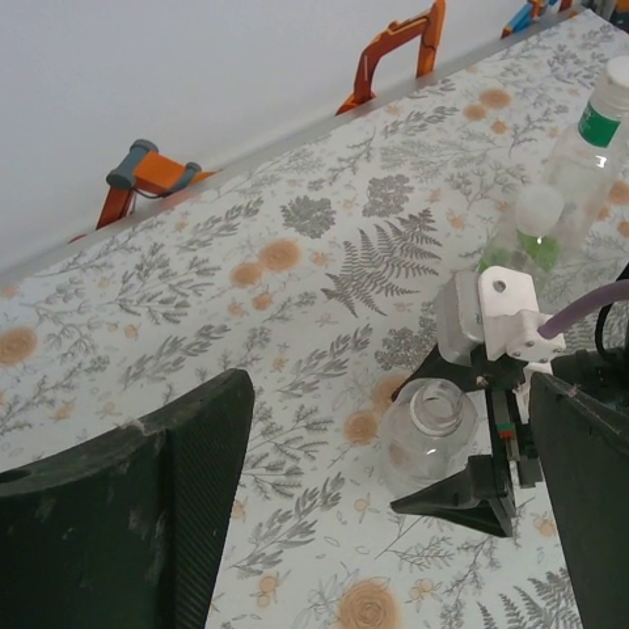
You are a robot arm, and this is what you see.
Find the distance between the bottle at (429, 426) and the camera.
30.2cm
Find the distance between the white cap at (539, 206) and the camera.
37.0cm
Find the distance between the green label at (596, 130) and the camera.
40.8cm
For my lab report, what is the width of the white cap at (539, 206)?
3.3cm
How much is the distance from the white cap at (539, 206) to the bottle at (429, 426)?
18.1cm
